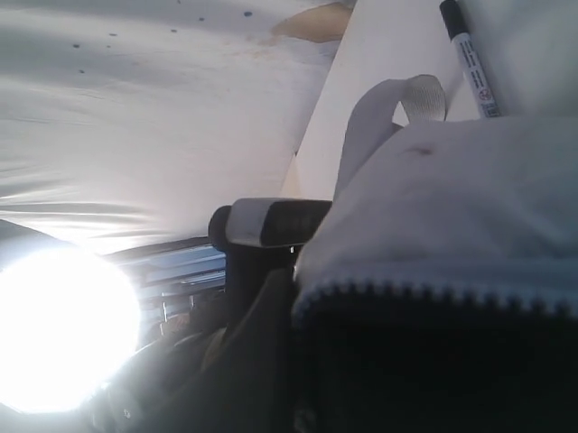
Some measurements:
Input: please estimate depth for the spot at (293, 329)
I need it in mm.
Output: Depth: 88mm.
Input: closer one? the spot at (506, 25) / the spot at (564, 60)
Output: The closer one is the spot at (564, 60).
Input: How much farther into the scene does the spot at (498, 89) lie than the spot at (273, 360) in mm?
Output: by 247mm
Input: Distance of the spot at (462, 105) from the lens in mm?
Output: It's about 373mm away.
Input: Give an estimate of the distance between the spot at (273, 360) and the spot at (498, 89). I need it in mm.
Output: Looks like 310mm.
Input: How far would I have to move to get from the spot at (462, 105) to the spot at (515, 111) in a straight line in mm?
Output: 67mm
